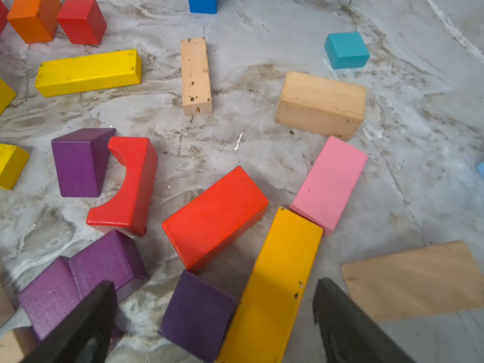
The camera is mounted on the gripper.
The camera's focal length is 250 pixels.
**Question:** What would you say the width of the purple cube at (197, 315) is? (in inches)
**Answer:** 1.2 in.

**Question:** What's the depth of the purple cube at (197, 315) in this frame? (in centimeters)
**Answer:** 12.4 cm.

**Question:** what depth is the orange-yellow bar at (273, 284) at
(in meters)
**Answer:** 0.142 m.

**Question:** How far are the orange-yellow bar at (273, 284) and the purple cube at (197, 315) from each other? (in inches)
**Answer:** 1.8 in.

